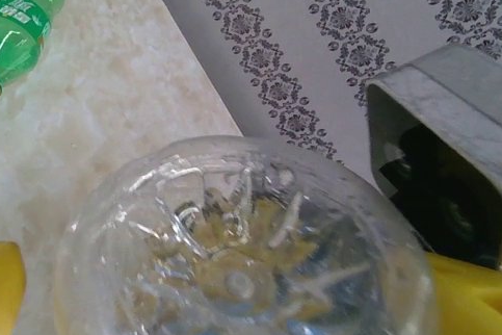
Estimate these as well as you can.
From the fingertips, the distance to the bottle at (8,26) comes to 0.284 m.
